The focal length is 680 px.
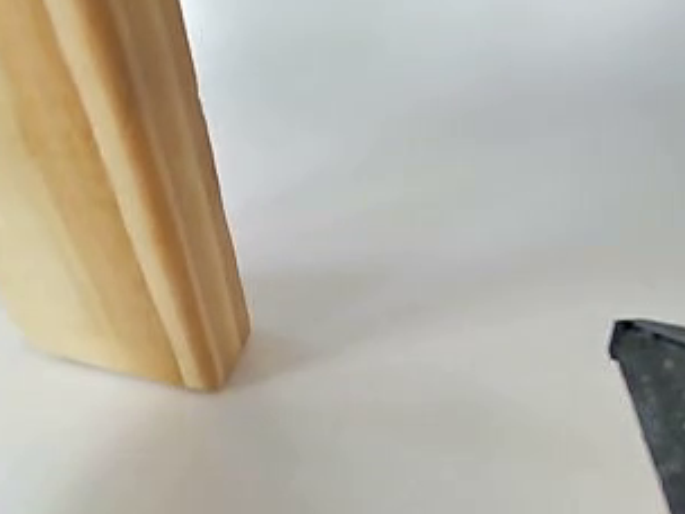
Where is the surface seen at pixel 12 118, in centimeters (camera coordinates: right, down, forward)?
(-4.5, -1.9, 9.3)

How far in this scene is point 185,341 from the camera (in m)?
0.114

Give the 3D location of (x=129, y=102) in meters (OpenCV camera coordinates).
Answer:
(-0.027, -0.020, 0.088)

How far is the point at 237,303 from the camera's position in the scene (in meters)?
0.126

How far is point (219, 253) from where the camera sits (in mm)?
116

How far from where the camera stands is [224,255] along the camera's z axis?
0.384ft

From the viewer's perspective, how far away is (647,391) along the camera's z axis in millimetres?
89

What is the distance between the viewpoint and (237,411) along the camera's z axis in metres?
0.115

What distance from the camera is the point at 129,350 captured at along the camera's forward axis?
0.118 meters

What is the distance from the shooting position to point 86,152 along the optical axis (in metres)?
0.093

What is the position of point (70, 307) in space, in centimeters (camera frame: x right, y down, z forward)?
(-4.7, 0.9, 11.6)

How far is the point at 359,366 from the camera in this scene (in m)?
0.128
